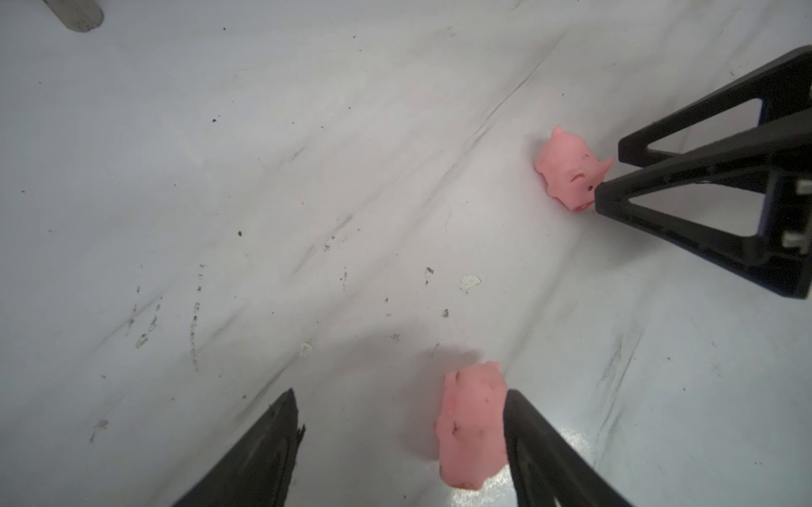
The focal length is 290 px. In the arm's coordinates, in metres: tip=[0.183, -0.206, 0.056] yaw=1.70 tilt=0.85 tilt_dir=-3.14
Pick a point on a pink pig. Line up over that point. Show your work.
Pink pig: at (568, 164)
Spot straight below the gripper: (388, 394)
Offset right in the image ≈ 0.102 m
Offset up in the image ≈ 0.116 m
Image right, in the arm's axes = (cos(yaw), sin(yaw)) = (cos(1.70), sin(1.70)) = (-0.129, 0.992)
Image up, in the arm's axes = (-sin(yaw), cos(yaw)) = (-0.992, -0.129)
Move = offset right * image right + offset up * image up = 0.102 * (-0.129, 0.992) + 0.116 * (-0.992, -0.129) = (-0.128, 0.086) m
Target = tip + move = (0.183, -0.206) + (-0.128, 0.086) = (0.055, -0.120) m
Length of the move = sqrt((-0.128)^2 + 0.086^2) = 0.154 m
Lined up already (within 0.02 m)? 0.154 >= 0.02, so no
